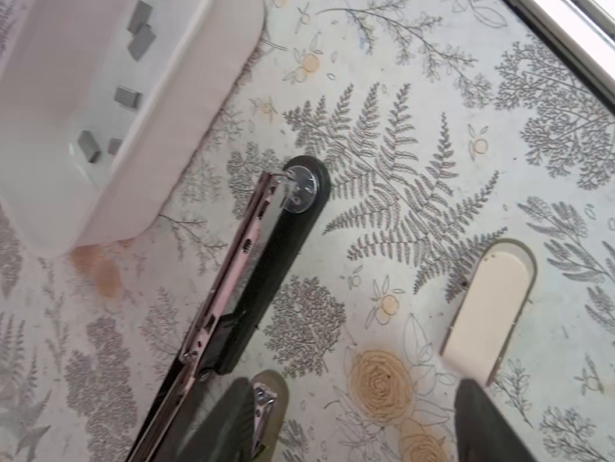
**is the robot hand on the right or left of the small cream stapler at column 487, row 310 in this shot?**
left

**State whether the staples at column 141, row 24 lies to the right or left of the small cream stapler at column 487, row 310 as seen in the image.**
left

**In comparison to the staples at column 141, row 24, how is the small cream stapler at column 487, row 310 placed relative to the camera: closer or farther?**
closer

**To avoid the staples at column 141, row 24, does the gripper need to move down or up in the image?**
down

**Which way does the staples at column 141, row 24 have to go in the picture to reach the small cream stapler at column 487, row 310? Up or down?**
down

